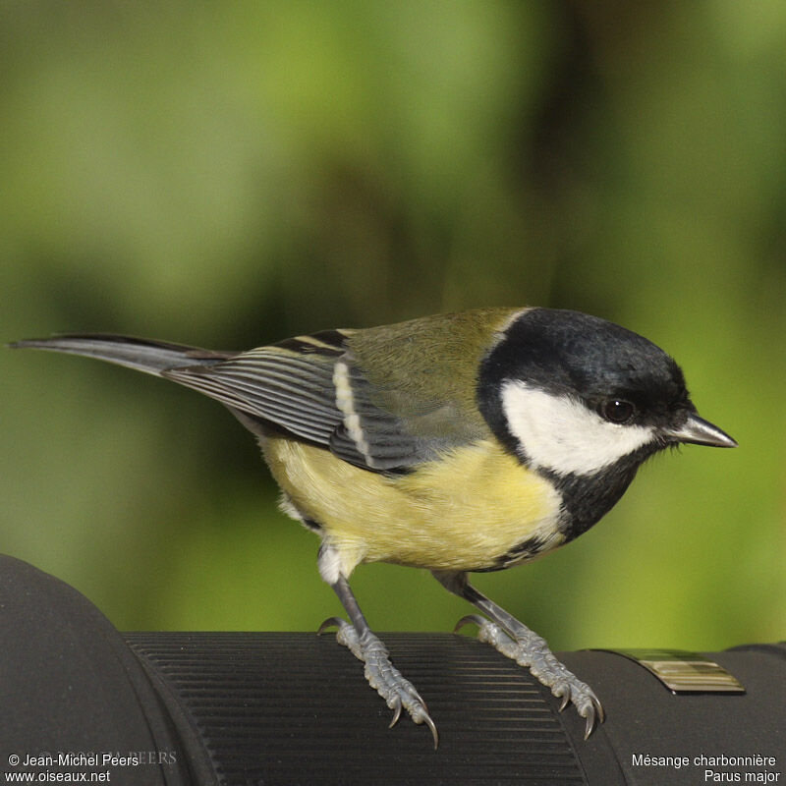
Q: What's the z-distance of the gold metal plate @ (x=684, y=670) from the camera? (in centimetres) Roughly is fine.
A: ~28 centimeters
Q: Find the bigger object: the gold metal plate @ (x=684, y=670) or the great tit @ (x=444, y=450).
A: The great tit
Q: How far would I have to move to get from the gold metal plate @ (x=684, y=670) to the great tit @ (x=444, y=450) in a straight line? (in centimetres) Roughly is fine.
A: ~6 centimeters
